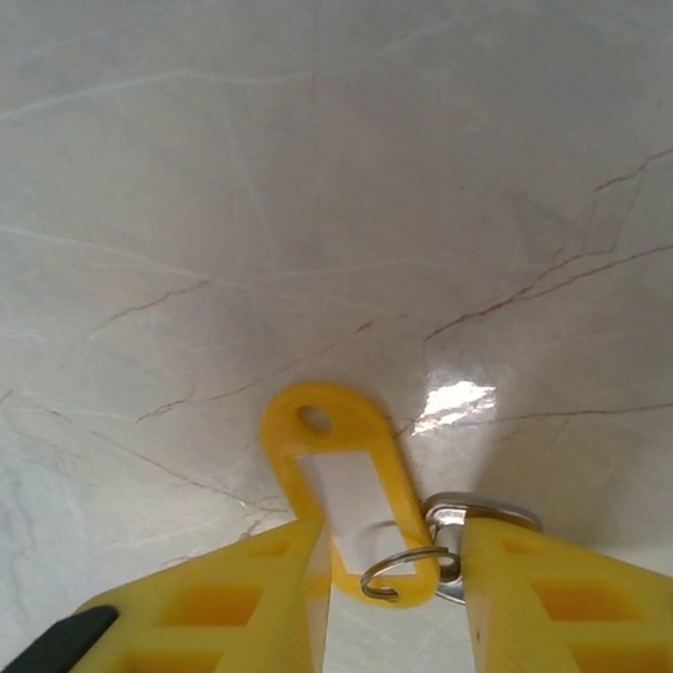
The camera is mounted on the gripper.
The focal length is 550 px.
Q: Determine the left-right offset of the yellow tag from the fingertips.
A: About 10 millimeters to the left, I think.
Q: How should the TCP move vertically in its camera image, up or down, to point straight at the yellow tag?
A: Up, toward the yellow tag.
